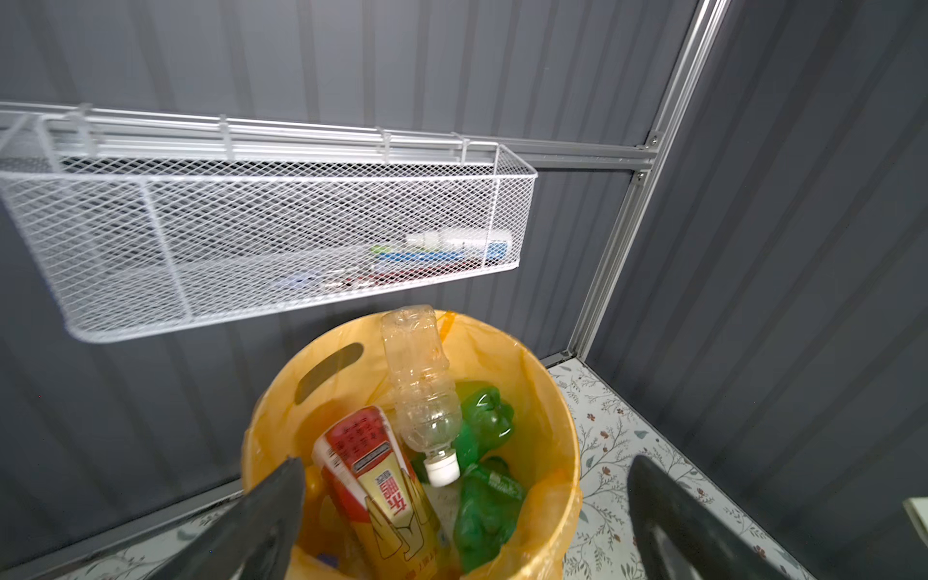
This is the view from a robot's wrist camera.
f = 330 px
[request] After a 10 cm push forward along its pointing axis, is the end effector still shy of the bin located at <333, 379>?
1: No
2: Yes
[reply] 2
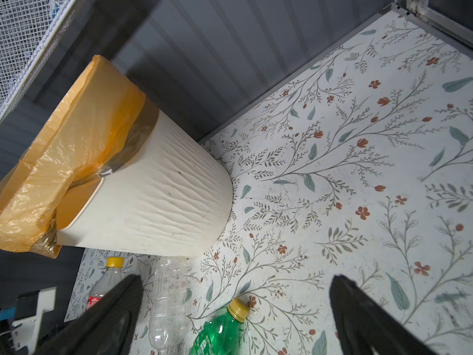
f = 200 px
[request] After a 6 cm push forward along its pointing axis, is the end effector still shy of the crushed green bottle located at <217, 338>?
1: No
2: Yes
[reply] 2
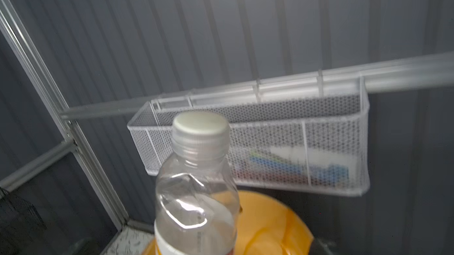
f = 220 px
[request] After a 30 cm push forward along its pointing axis, is the end effector still shy of the bin located at <273, 240>?
1: Yes
2: No
[reply] 2
